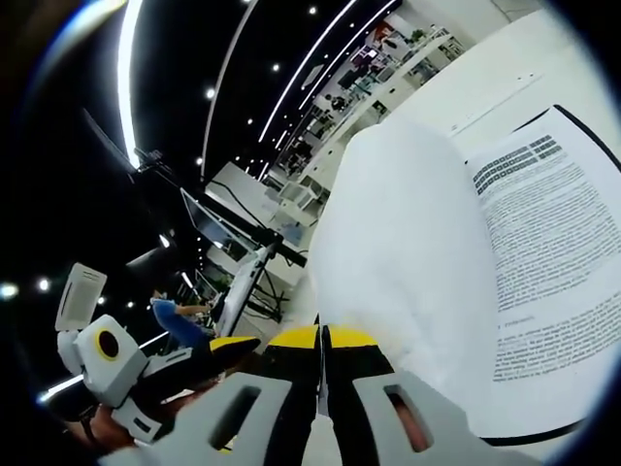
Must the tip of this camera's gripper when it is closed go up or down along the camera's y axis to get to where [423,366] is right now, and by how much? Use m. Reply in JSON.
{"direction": "down", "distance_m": 0.046}

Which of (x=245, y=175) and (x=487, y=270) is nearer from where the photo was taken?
(x=487, y=270)

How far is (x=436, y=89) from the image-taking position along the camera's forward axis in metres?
0.471

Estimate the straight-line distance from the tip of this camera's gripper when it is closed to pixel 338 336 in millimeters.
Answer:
33

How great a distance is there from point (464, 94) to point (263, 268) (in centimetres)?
63.0

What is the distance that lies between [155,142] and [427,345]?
3602 millimetres

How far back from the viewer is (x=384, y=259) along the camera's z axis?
272mm

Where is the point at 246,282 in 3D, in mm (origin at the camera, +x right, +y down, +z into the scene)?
(-158, 102, 430)

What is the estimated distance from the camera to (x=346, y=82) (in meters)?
4.257

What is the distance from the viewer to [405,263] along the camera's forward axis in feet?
0.765

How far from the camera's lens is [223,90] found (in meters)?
2.632

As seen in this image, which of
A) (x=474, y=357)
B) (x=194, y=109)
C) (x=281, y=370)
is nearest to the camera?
(x=281, y=370)

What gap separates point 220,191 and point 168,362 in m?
4.782

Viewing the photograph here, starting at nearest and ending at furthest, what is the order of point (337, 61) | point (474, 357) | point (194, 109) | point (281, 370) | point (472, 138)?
point (281, 370) → point (474, 357) → point (472, 138) → point (194, 109) → point (337, 61)

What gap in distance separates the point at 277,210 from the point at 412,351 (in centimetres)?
420.5

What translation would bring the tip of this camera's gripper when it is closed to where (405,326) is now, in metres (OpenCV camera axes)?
(0.083, 0.027, 0.052)

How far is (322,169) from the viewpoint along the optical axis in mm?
2669

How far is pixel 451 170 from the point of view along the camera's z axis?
239 mm

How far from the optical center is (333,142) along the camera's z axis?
2.474 meters

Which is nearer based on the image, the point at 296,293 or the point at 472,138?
the point at 472,138

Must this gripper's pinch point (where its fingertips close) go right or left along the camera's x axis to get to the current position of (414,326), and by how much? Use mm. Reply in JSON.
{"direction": "right", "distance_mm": 88}

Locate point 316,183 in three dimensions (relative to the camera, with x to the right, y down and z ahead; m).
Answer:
(-0.018, -0.861, 3.182)

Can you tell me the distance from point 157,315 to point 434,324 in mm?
2117

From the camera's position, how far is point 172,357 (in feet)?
0.451

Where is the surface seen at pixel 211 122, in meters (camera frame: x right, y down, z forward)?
(-1.783, -1.908, 2.696)

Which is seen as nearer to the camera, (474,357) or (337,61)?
(474,357)

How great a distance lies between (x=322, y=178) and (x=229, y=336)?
2642 mm
